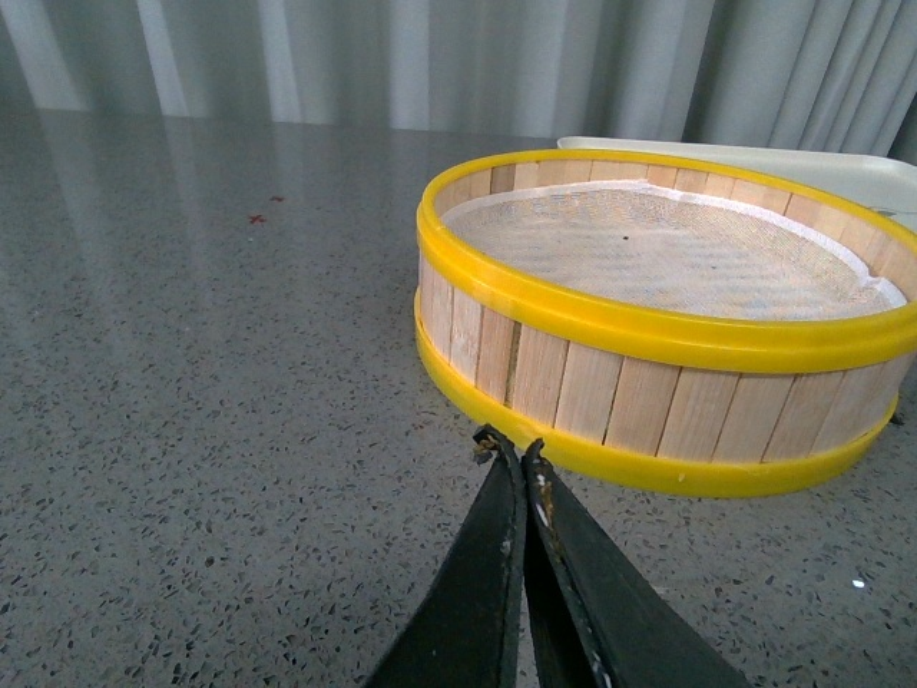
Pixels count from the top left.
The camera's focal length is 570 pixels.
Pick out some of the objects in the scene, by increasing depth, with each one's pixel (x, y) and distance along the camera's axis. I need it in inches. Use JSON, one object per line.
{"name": "round wooden tray", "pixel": [622, 393], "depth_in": 7.2}
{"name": "white tray", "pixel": [889, 187], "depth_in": 23.6}

